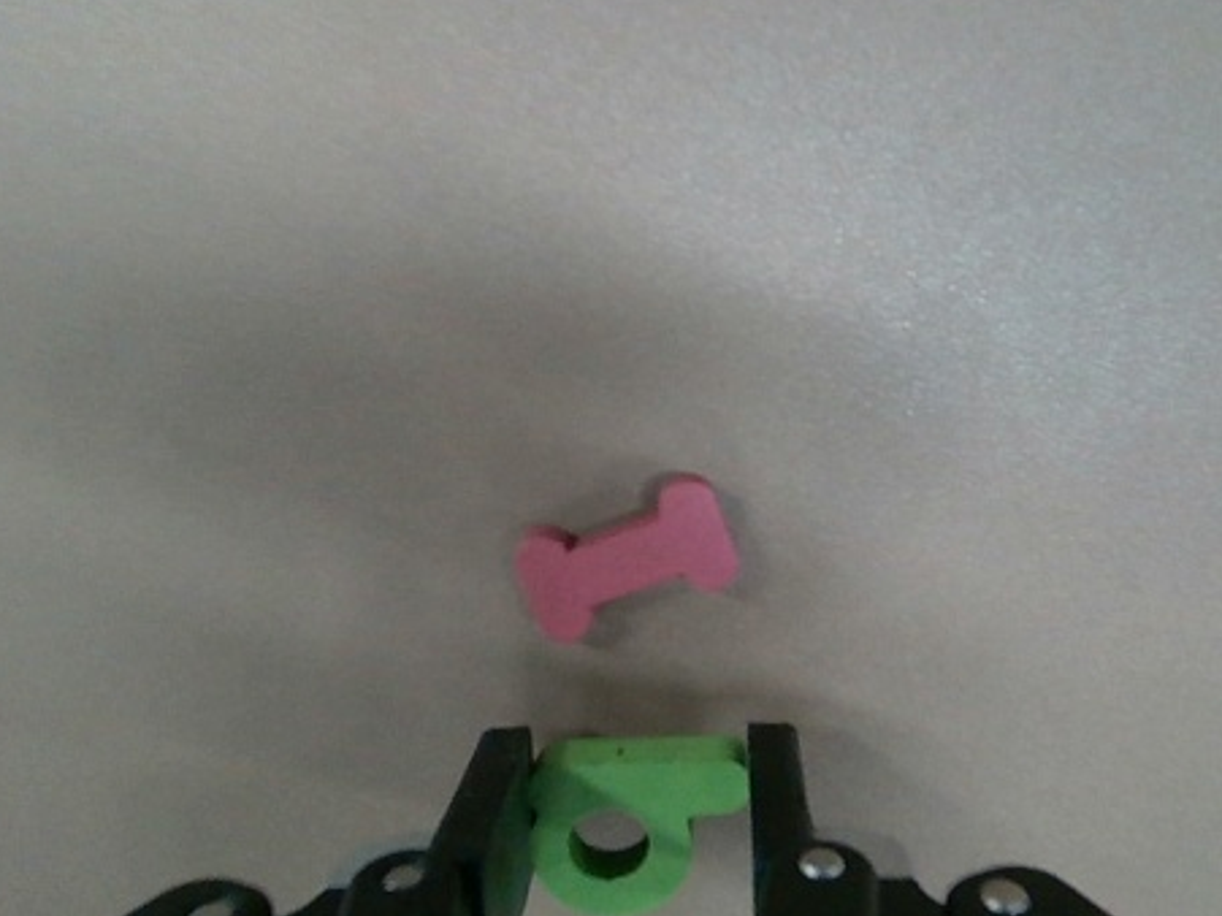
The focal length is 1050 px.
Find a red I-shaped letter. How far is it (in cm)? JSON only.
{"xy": [624, 562], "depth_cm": 15.4}
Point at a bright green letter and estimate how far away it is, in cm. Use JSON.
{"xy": [624, 825], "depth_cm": 16.7}
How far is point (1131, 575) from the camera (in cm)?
16.3
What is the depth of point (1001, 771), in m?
0.165
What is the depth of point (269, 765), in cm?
16.2
